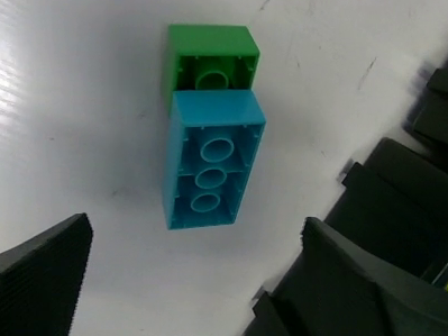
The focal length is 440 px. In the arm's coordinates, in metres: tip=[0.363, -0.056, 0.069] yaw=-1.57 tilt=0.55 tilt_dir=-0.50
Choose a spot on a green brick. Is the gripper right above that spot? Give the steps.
Green brick: pixel (209, 57)
Going straight down, the gripper lands at: (173, 178)
Offset right in the image ≈ 0.013 m
Offset up in the image ≈ 0.050 m
Image right, in the arm's axes = (cos(yaw), sin(yaw)) = (cos(-1.57), sin(-1.57)) = (0.001, -1.000)
Image up, in the arm's axes = (-sin(yaw), cos(yaw)) = (1.000, 0.001)
Move = offset right × image right + offset up × image up = 0.013 × (0.001, -1.000) + 0.050 × (1.000, 0.001) = (0.050, -0.013) m
New position = tip + move = (0.363, -0.056) + (0.050, -0.013) = (0.413, -0.069) m
Distance to move = √(0.050² + (-0.013)²) = 0.052 m
Lined up (within 0.02 m)? 0.052 ≥ 0.02, so no
